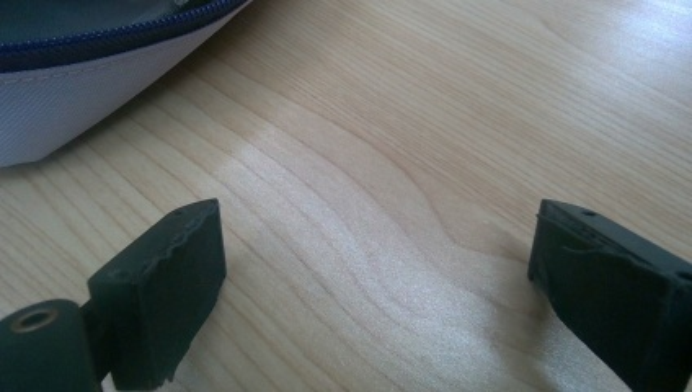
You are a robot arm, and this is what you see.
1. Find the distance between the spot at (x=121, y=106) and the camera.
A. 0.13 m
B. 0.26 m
A
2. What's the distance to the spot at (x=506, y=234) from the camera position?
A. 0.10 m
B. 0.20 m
A
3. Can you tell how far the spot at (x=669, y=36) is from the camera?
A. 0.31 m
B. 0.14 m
B
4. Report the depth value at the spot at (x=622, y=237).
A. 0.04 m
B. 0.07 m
B
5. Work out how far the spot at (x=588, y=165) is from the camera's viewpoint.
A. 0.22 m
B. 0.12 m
B
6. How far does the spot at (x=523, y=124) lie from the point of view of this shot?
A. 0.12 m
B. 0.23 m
A
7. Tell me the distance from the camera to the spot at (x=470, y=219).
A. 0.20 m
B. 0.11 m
B
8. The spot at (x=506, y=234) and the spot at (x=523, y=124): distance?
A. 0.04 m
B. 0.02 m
A
